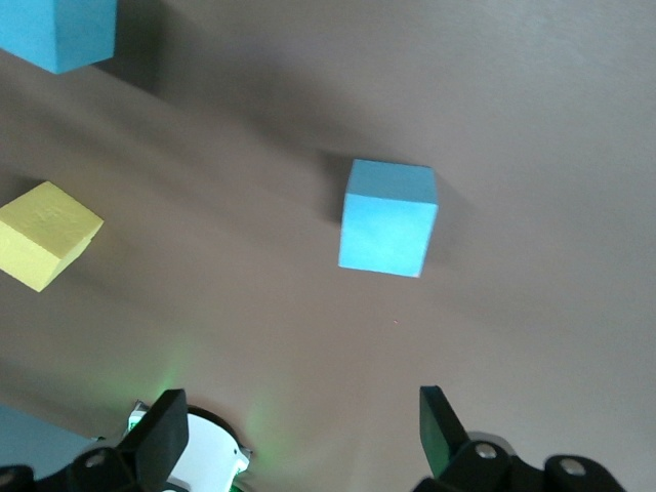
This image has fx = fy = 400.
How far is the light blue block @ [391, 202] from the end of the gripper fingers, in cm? roughly 13.6 centimeters
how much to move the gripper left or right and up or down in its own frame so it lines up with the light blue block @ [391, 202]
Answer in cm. right by 5.1 centimeters, up by 7.8 centimeters
